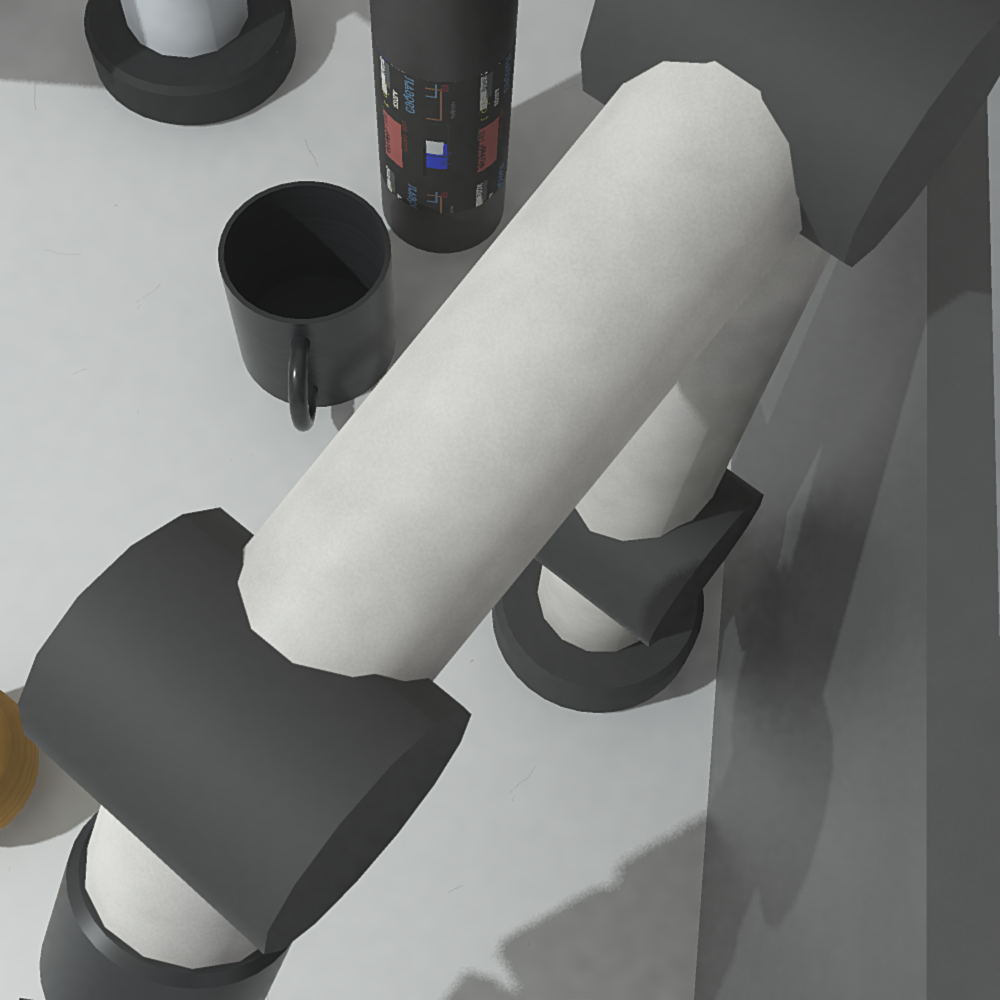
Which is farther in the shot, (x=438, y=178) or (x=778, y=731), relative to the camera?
(x=438, y=178)

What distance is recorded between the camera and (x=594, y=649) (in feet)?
2.259

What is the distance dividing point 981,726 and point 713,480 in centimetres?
19.7

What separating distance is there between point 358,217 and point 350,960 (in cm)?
39.0

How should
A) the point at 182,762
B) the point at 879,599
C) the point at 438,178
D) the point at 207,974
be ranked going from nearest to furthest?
the point at 182,762 < the point at 207,974 < the point at 879,599 < the point at 438,178

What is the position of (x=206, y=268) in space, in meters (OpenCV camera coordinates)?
(-0.177, -0.140, 0.820)

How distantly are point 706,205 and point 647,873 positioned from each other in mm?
424

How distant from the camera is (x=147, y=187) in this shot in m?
0.843

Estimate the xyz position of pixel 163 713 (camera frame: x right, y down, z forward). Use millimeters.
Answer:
(-84, 54, 341)

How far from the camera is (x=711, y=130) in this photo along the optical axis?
34.7 cm

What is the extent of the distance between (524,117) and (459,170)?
0.138m

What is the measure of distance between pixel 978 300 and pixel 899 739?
138mm

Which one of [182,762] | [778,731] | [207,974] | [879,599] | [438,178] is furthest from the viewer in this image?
[438,178]

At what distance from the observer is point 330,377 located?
755 millimetres

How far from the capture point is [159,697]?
342 mm

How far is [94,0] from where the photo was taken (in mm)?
859

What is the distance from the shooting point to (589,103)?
2.903 ft

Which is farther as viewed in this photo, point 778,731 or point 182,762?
point 778,731

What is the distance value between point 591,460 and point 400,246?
0.500 m

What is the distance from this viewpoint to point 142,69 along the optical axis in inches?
32.96

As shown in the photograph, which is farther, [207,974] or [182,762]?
[207,974]

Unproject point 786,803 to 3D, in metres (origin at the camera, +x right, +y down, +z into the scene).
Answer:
(0.108, 0.115, 0.514)

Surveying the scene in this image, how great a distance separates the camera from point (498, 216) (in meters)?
0.832
